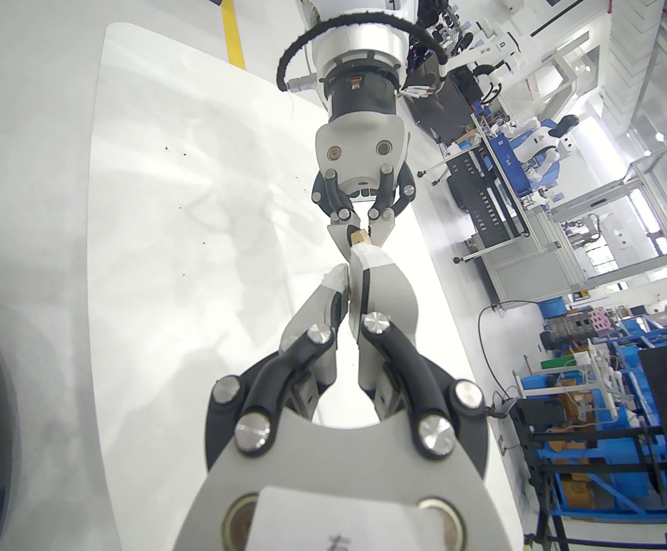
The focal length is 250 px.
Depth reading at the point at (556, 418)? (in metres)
1.74 meters
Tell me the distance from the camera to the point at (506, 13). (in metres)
4.67 meters
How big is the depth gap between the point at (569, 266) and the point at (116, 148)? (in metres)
2.22 meters
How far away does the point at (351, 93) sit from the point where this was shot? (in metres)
0.21 meters
